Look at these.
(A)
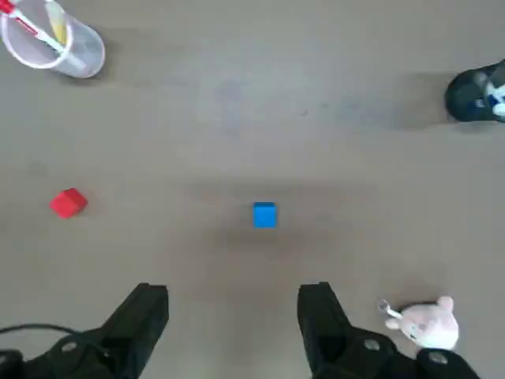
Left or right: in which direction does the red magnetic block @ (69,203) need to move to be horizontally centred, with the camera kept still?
right
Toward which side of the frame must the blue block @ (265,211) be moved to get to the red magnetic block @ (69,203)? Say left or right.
left
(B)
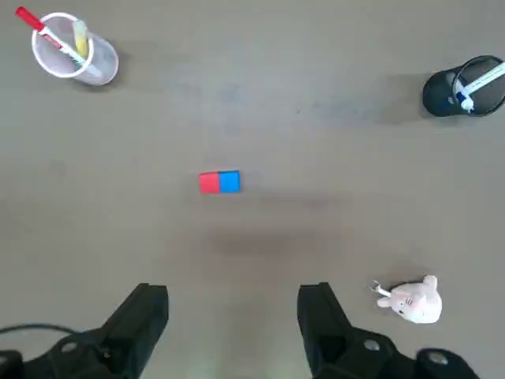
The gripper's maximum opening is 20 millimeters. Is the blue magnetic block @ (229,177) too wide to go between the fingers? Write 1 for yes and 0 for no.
1
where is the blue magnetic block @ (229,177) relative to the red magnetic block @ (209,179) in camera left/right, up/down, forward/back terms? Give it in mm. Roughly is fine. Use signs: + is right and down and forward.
38, -2, -14
